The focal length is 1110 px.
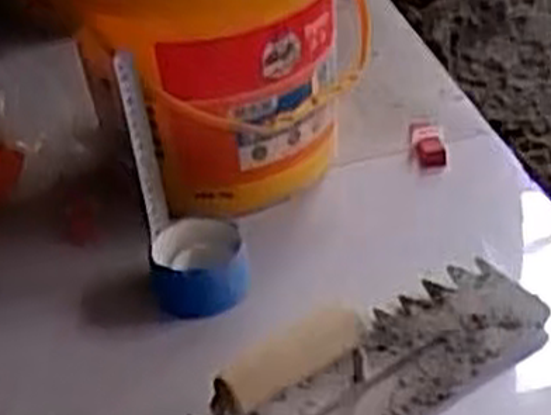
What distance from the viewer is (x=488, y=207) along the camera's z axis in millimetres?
943

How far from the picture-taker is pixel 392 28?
1.21 meters

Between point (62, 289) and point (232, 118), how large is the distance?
193 millimetres

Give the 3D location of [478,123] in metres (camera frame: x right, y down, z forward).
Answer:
(0.189, -0.078, 1.040)

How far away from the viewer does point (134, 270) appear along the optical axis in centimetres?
86.7

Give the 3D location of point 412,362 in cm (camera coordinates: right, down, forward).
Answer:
(9.5, 10.8, 78.0)

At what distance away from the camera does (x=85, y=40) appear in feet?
2.91

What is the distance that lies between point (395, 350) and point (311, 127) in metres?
0.23

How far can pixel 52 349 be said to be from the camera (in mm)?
843

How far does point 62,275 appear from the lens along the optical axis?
2.958 ft

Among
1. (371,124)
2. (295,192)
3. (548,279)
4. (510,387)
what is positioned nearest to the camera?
(510,387)

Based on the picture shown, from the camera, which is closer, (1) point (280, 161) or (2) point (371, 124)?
(1) point (280, 161)

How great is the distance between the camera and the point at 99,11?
33.61 inches

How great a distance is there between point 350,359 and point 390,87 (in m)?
0.43

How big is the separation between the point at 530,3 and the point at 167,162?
24.75 inches

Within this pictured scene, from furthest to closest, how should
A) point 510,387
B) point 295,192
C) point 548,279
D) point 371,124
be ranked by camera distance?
1. point 371,124
2. point 295,192
3. point 548,279
4. point 510,387

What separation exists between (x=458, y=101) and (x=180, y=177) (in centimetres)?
30.8

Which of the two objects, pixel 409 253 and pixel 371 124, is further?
pixel 371 124

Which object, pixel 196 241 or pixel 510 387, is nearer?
pixel 510 387

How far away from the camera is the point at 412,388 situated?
765mm

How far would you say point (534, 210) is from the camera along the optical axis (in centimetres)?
91.0

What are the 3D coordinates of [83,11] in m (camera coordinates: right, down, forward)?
(-0.152, -0.155, 0.879)
